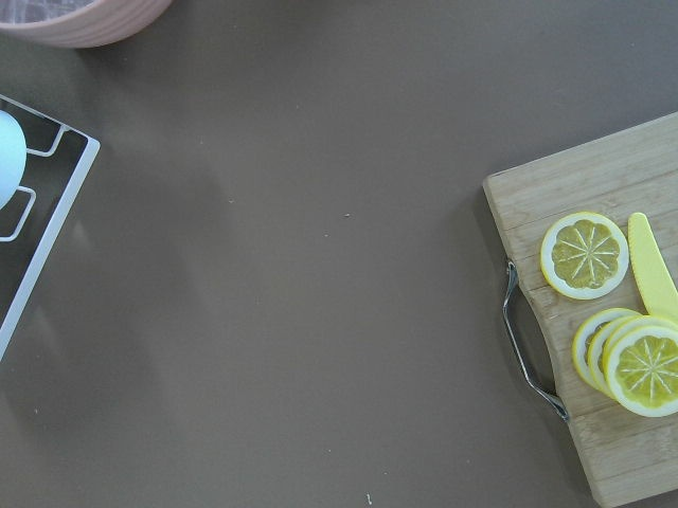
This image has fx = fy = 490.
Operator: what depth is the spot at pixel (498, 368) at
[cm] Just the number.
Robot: 34.6
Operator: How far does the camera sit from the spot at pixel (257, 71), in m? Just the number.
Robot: 0.378
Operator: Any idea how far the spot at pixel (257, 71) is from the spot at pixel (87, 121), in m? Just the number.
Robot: 0.141
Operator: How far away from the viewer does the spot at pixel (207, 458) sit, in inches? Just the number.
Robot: 14.2
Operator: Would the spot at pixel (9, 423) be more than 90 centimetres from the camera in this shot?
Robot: No.
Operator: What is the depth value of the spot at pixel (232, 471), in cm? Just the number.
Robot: 35.9
